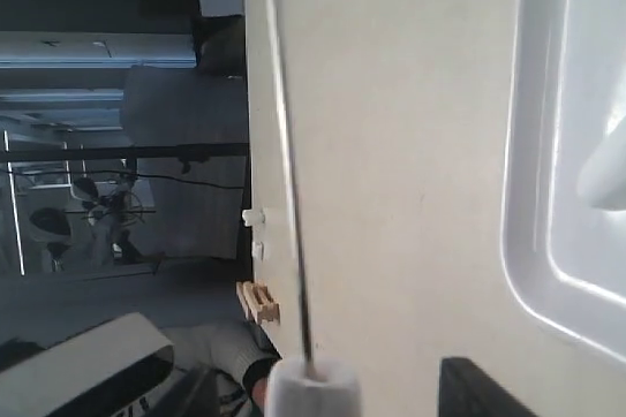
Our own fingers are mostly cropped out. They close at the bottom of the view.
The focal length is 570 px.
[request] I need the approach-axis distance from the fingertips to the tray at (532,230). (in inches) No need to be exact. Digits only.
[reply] 4
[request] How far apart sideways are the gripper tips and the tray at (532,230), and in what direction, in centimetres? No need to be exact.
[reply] 8 right
